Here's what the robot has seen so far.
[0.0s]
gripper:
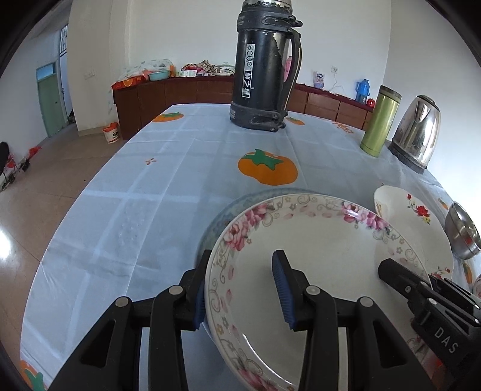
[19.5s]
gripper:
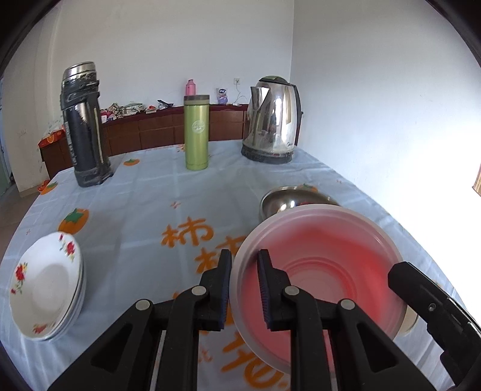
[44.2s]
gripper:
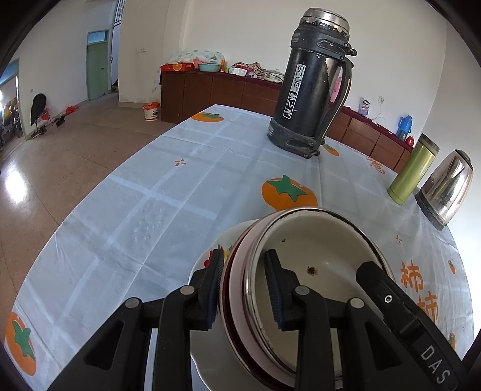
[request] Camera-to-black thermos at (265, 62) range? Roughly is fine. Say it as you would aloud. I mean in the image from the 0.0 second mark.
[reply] Twenty-seven centimetres.
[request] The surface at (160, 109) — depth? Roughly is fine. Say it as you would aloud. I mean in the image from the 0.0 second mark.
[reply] One hundred eighty-seven centimetres.
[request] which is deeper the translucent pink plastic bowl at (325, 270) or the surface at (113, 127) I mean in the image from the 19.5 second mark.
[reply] The surface at (113, 127).
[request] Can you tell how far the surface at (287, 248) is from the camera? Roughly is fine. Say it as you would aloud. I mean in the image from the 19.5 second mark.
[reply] Fourteen centimetres.
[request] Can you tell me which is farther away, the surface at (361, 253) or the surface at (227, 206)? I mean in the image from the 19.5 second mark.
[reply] The surface at (227, 206).
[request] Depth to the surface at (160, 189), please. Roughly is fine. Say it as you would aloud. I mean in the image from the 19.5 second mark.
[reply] Thirty-seven centimetres.
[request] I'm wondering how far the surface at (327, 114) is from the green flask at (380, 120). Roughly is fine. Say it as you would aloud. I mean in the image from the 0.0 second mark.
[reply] One hundred eighty-three centimetres.
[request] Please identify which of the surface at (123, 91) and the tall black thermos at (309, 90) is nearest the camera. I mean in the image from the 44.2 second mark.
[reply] The tall black thermos at (309, 90).
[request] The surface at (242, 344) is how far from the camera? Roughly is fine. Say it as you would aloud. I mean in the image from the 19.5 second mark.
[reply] Fifteen centimetres.
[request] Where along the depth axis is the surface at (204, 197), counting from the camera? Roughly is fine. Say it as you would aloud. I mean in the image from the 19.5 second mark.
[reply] Thirty-five centimetres.
